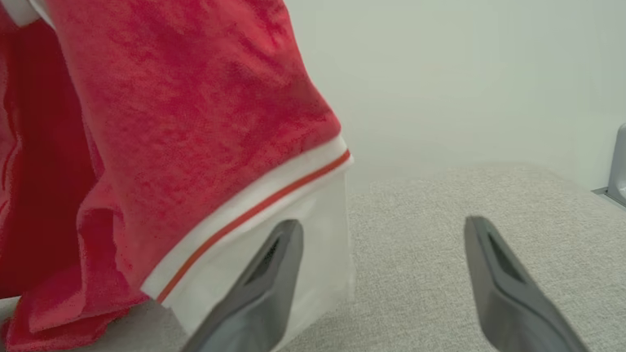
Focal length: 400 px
At which pixel can you see a white wall panel, and how far away, in centimetres? Don't guess: give "null" if it isn't shown.
Answer:
(466, 29), 73.0 cm
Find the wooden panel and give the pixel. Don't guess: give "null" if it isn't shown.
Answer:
null
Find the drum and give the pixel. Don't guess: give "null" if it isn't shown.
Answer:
null
